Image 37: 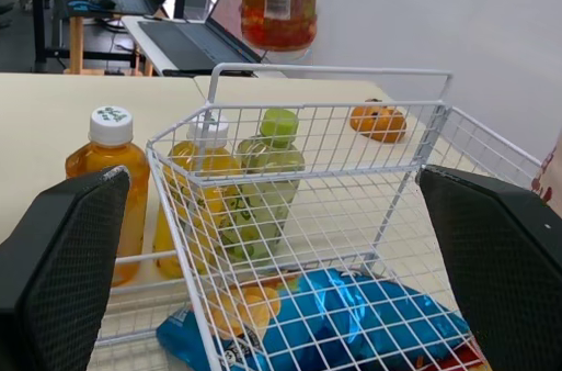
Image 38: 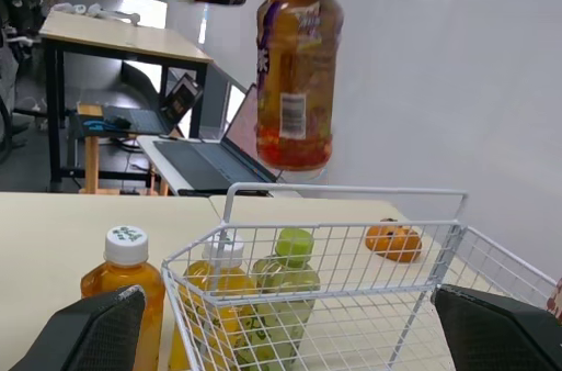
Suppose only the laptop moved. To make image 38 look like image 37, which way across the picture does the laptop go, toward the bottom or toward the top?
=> toward the top
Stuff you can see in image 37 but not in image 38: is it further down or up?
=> down
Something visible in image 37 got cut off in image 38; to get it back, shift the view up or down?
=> down
